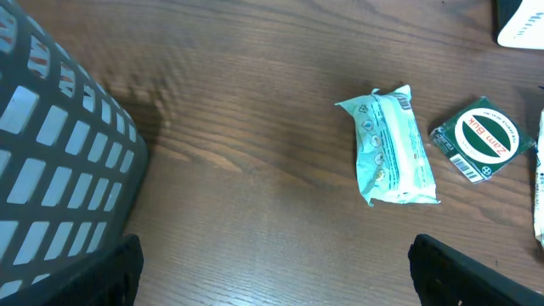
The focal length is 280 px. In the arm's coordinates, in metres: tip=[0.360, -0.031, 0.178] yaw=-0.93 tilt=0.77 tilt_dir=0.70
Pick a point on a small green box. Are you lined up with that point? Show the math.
Small green box: pixel (478, 138)
Spot straight below the gripper: (284, 245)
Offset right in the image ≈ 0.186 m
Offset up in the image ≈ 0.099 m
Image right, in the arm's axes = (cos(yaw), sin(yaw)) = (cos(-0.93), sin(-0.93)) = (0.598, -0.802)
Image up, in the arm's axes = (-sin(yaw), cos(yaw)) = (0.802, 0.598)
Move = offset right × image right + offset up × image up = 0.186 × (0.598, -0.802) + 0.099 × (0.802, 0.598) = (0.191, -0.090) m
Target = tip + move = (0.360, -0.031) + (0.191, -0.090) = (0.551, -0.121) m
Distance to move = √(0.191² + (-0.090)²) = 0.211 m
Lined up (within 0.02 m)? 0.211 ≥ 0.02, so no
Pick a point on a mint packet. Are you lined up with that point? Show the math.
Mint packet: pixel (391, 146)
Spot straight below the gripper: (284, 245)
Offset right in the image ≈ 0.101 m
Offset up in the image ≈ 0.089 m
Image right, in the arm's axes = (cos(yaw), sin(yaw)) = (cos(-0.93), sin(-0.93)) = (0.598, -0.802)
Image up, in the arm's axes = (-sin(yaw), cos(yaw)) = (0.802, 0.598)
Move = offset right × image right + offset up × image up = 0.101 × (0.598, -0.802) + 0.089 × (0.802, 0.598) = (0.132, -0.028) m
Target = tip + move = (0.360, -0.031) + (0.132, -0.028) = (0.492, -0.059) m
Distance to move = √(0.132² + (-0.028)²) = 0.135 m
Lined up (within 0.02 m)? 0.135 ≥ 0.02, so no
